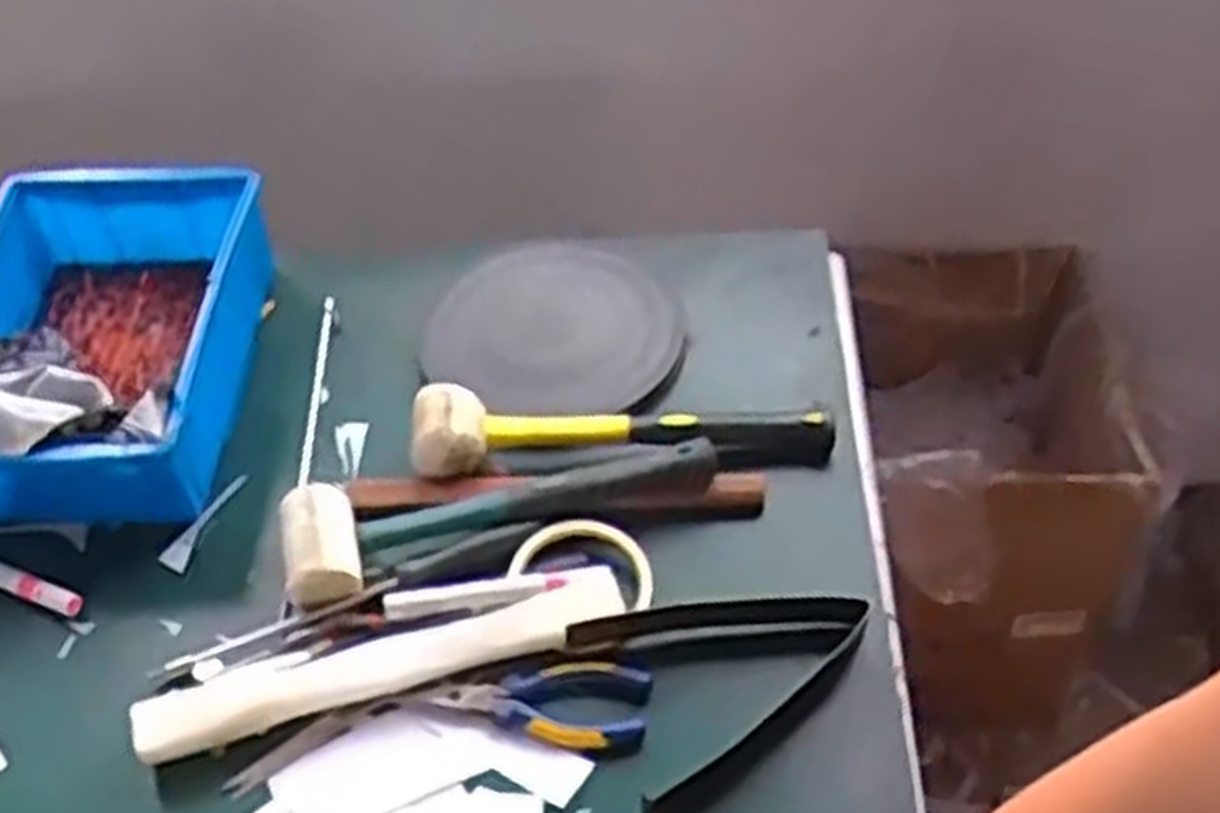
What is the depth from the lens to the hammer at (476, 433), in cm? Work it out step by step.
Edge pixels: (410, 430), (835, 430)
True size parallel to the image plane ≈ 28.6 cm
Size in the image = 835 - 410 = 425 px
Focal length ≈ 1300 px
Distance = focal length * true size / size in the image = 1300 * 28.6 / 425 = 87.5 cm
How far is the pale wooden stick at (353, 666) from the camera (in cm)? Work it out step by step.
Edge pixels: (131, 738), (622, 594)
True size parallel to the image plane ≈ 31.3 cm
Size in the image = sqrt((622 - 131)^2 + (738 - 594)^2) = 512 px
Distance = focal length * true size / size in the image = 1300 * 31.3 / 512 = 79.5 cm
